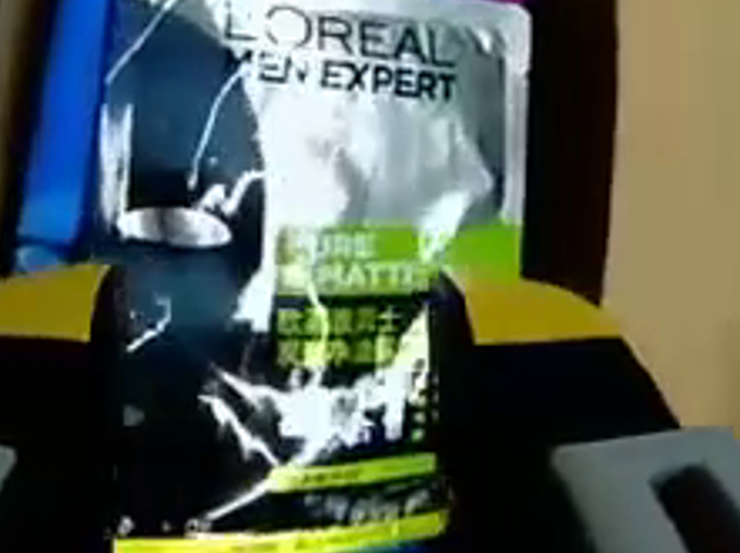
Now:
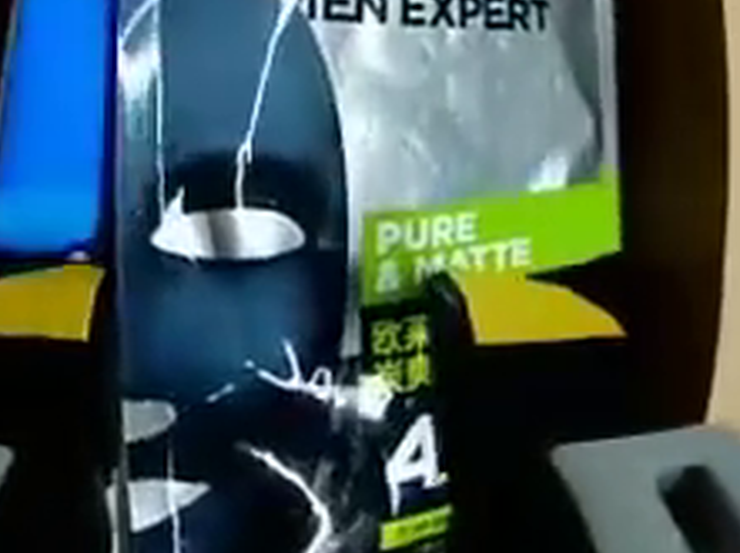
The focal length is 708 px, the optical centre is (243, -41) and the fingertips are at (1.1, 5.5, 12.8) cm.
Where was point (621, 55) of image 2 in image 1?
[532, 120]
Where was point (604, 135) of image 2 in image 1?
[506, 187]
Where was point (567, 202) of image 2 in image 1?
[462, 237]
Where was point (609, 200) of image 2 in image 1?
[511, 237]
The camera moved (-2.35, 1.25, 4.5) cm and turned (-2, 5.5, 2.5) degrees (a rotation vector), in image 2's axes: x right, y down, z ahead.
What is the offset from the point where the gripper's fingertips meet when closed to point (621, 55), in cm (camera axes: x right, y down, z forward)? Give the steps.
Match in image 1: (532, 120)
Lens distortion: too large to triangulate
Depth by eye ~ 15.7 cm
Right of the camera ~ 9.4 cm
Down from the camera ~ 2.4 cm
From the fingertips = (right, down, depth) - fingertips = (9.4, 2.4, 15.7) - (1.1, 5.5, 12.8) = (8.3, -3.1, 2.9) cm
Between the fingers? no
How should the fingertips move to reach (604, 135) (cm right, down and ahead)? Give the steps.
Match in image 1: (506, 187)
Lens distortion: too large to triangulate
Depth by eye ~ 14.7 cm
Right of the camera ~ 8.5 cm
Down from the camera ~ 4.1 cm
From the fingertips = (right, down, depth) - fingertips = (8.5, 4.1, 14.7) - (1.1, 5.5, 12.8) = (7.4, -1.4, 1.9) cm
Between the fingers? no
